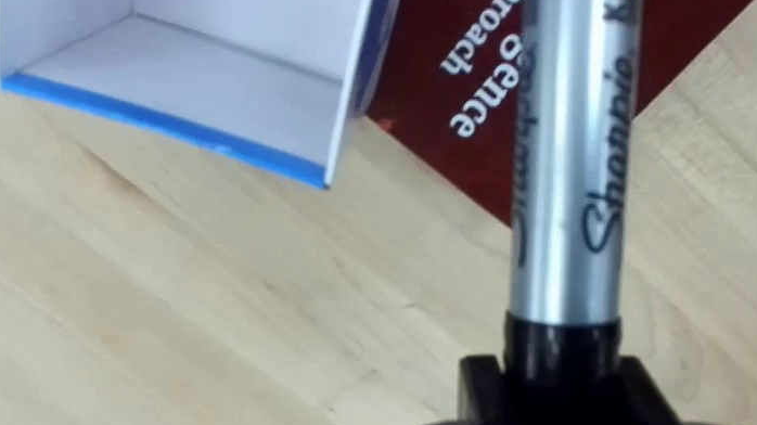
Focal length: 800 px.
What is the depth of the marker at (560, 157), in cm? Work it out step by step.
True size ~ 2.0 cm
Endpoints: (514, 154), (627, 162)
Size in pixels = sqrt((627 - 514)**2 + (162 - 154)**2) = 113 px
Distance from the camera = focal length * true size / size in pixels = 800 * 2.0 / 113 = 14.2 cm
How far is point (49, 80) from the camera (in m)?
0.211
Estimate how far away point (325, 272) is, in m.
0.370
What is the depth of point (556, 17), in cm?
13.7
